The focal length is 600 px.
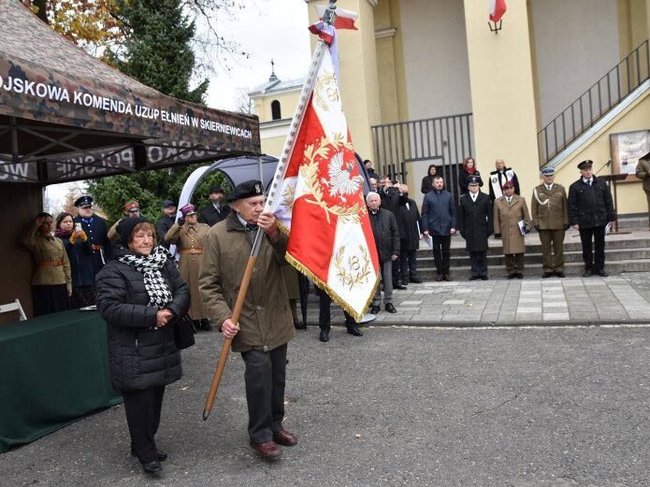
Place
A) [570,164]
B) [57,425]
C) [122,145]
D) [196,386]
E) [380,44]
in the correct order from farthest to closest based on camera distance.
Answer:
1. [380,44]
2. [570,164]
3. [122,145]
4. [196,386]
5. [57,425]

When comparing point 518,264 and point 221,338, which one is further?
point 518,264

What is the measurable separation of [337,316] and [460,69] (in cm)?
1099

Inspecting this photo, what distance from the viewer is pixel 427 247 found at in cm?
1317

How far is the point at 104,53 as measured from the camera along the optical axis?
1673 centimetres

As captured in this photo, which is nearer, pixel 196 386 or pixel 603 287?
pixel 196 386

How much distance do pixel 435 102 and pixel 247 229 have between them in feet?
48.1

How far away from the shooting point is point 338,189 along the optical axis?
14.1 feet

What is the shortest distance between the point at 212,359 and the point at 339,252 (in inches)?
133

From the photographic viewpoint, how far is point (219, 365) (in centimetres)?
401

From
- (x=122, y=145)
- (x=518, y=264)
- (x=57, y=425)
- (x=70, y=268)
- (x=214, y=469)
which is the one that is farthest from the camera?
(x=518, y=264)

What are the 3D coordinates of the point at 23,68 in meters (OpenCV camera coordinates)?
(-2.08, -1.21, 4.09)

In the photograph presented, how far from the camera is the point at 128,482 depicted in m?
3.96

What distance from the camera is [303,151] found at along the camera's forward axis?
13.9 ft

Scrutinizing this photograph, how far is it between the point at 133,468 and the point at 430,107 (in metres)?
15.4

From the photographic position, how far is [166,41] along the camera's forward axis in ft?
54.7

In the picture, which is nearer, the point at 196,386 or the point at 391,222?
the point at 196,386

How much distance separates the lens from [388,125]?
649 inches

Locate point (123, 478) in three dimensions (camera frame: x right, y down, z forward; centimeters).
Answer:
(-137, 160, 405)

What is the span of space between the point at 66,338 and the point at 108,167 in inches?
135

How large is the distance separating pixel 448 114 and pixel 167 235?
38.1 feet

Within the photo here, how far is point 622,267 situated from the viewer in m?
10.7

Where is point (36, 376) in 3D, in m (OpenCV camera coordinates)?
(-2.36, 1.09, 4.85)
